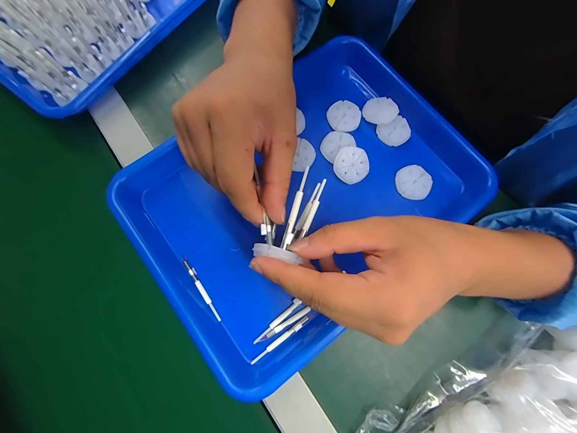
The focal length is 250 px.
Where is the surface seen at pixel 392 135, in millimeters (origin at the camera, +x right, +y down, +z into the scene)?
(118, -92, 282)

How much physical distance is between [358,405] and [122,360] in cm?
68.6

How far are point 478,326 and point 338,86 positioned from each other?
310mm

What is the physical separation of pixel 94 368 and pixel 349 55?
86.7 cm

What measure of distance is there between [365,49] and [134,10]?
28.7cm

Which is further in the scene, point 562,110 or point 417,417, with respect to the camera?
point 417,417

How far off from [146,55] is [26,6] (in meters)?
0.14

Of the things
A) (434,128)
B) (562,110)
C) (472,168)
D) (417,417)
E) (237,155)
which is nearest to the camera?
(237,155)

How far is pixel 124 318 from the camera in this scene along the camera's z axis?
70.5 cm

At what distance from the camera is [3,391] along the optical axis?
20.84 inches

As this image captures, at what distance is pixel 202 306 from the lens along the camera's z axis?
0.24 meters

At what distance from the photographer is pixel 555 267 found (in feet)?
0.58

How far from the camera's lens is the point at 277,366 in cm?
21.4

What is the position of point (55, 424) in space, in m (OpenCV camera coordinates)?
(-0.512, 0.457, 0.546)

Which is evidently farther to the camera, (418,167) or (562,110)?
(418,167)

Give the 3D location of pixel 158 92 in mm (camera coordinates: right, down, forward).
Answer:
(-159, -152, 304)

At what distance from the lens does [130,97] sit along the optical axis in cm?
30.1

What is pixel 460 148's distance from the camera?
0.28 metres

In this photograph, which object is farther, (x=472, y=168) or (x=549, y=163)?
(x=472, y=168)

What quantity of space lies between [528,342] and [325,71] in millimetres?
348

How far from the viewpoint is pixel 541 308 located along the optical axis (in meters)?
0.19

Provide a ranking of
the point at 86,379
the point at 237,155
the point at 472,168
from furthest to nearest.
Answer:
the point at 86,379, the point at 472,168, the point at 237,155

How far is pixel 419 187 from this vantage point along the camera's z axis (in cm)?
26.7
